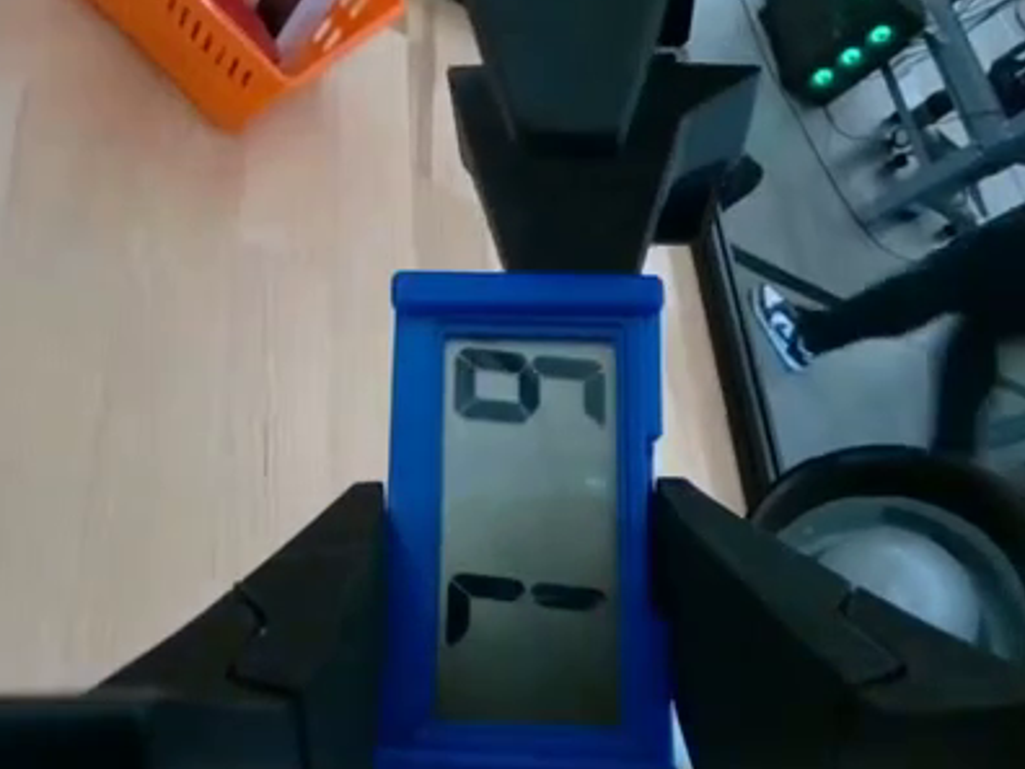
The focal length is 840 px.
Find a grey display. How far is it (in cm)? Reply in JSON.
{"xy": [529, 516], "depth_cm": 9.9}
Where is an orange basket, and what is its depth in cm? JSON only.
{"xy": [210, 68], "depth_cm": 35.6}
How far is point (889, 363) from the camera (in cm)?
279.6
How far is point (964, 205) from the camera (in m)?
3.17
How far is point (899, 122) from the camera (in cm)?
332.8
